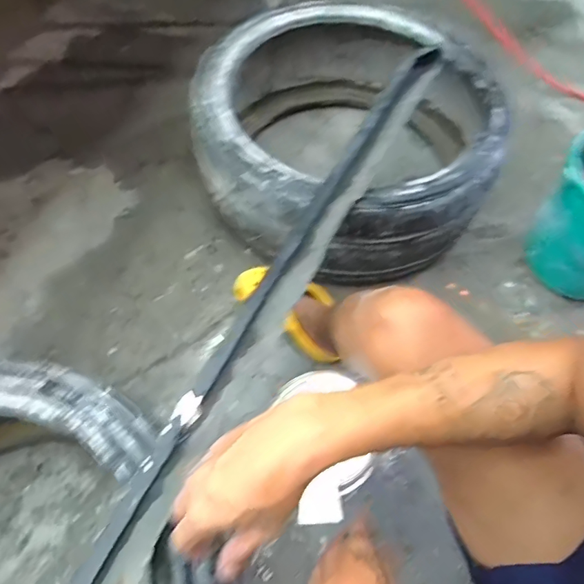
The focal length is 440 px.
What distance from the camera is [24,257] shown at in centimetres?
99.7

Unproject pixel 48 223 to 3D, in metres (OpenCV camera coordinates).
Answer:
(-0.511, -0.141, 1.007)

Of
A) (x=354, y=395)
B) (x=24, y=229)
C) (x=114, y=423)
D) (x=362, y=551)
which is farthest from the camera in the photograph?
(x=24, y=229)

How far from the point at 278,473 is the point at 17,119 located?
1217 mm

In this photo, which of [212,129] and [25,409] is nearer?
[25,409]

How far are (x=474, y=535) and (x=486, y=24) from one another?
1.296 m

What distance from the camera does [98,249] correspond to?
1007 millimetres

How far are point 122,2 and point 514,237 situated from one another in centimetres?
132.6

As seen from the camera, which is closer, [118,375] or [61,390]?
[61,390]

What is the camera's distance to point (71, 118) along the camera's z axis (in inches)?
48.71

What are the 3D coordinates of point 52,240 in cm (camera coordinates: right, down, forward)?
(-49.8, -10.3, 99.3)

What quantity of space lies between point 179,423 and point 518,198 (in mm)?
919

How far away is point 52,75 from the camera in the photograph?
3.929 ft

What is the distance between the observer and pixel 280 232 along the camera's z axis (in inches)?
31.99

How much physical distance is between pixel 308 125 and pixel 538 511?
100.3 cm

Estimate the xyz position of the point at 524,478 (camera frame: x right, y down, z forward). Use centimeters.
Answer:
(20.9, 16.8, 37.0)

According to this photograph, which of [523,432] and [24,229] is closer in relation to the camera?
[523,432]

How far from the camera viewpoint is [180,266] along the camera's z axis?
958 mm

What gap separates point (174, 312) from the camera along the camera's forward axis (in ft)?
2.919

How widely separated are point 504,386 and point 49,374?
0.552 m

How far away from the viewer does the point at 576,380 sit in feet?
0.963

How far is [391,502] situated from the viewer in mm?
705

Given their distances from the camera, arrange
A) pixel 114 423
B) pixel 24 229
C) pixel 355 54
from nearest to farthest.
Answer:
pixel 114 423, pixel 24 229, pixel 355 54
